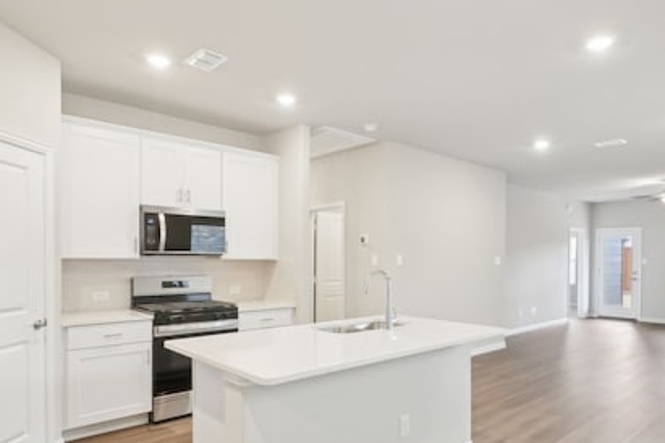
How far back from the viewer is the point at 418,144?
5.56 meters

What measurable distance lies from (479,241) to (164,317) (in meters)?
4.40

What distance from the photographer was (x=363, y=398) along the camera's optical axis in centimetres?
246

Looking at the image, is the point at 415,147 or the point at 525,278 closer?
the point at 415,147

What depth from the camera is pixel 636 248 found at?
385 inches

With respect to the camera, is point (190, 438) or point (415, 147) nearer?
point (190, 438)

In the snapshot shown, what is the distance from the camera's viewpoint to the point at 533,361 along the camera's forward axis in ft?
19.3

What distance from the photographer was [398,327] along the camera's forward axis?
10.3 ft

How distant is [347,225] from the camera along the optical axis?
5699mm

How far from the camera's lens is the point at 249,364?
2023 mm

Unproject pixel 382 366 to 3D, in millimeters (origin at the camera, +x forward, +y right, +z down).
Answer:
(2582, 281, 813)

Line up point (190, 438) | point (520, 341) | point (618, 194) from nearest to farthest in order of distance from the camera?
point (190, 438)
point (520, 341)
point (618, 194)

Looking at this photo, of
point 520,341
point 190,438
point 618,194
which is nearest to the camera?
point 190,438

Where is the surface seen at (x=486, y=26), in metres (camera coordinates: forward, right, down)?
(2.78, 0.87, -1.09)

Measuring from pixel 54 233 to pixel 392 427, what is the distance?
252 cm

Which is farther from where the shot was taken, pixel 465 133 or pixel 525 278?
pixel 525 278

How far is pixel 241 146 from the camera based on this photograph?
504 cm

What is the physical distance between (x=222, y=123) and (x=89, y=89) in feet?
3.96

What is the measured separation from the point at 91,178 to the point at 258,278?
6.26ft

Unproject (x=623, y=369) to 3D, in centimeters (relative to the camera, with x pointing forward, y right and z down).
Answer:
(547, 350, 178)

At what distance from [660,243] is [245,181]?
8.91 m

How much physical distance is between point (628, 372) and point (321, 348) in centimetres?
471

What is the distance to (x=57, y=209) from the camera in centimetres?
329
